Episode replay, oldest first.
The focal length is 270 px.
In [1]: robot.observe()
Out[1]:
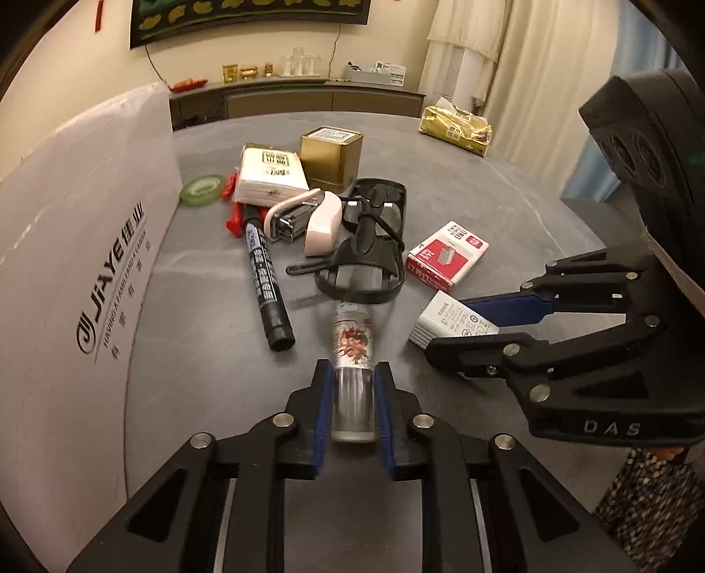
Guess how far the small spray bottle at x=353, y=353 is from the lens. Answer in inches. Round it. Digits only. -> 5
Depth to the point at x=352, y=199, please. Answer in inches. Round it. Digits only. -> 8
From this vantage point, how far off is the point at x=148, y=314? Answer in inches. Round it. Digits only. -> 5
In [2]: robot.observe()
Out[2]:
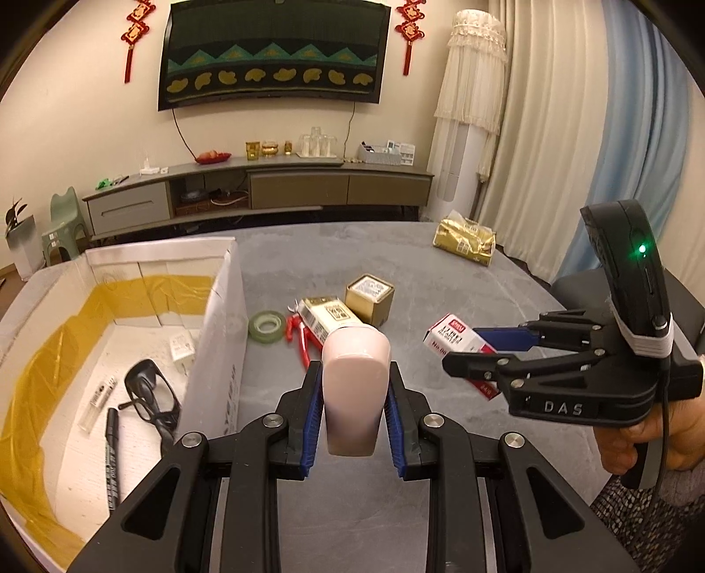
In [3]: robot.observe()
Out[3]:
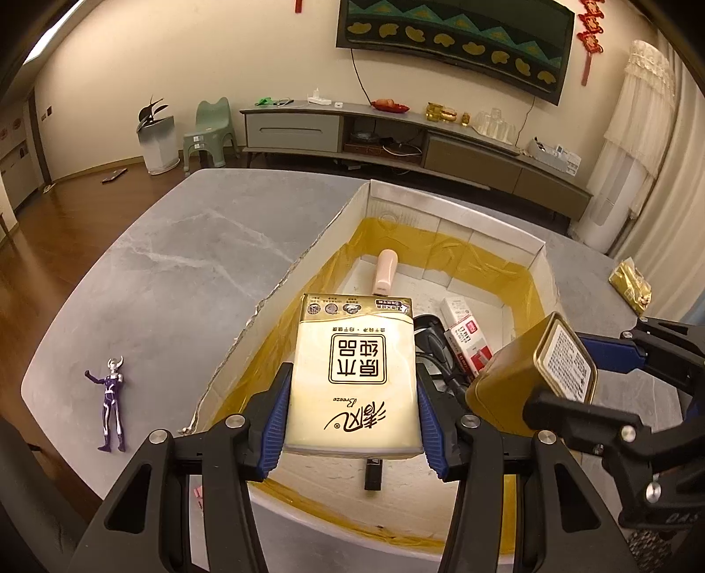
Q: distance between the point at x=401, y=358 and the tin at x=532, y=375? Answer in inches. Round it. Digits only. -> 2
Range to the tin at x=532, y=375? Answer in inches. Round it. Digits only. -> 4
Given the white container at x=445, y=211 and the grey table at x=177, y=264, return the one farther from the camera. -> grey table
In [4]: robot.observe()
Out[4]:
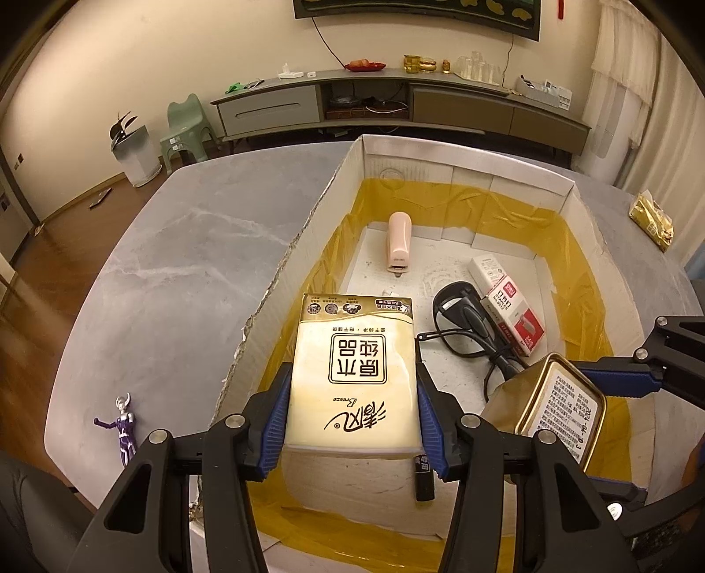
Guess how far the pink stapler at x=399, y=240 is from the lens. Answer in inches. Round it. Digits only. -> 10
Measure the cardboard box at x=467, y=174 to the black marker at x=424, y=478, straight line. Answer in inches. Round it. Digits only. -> 10
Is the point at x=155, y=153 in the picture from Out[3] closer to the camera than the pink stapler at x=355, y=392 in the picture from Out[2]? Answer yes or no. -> No
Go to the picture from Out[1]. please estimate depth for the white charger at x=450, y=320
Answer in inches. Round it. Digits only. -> 5
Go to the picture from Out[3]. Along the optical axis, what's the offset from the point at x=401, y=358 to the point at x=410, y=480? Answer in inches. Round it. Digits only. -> 3
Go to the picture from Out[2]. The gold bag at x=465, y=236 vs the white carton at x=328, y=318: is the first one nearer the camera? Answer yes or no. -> No
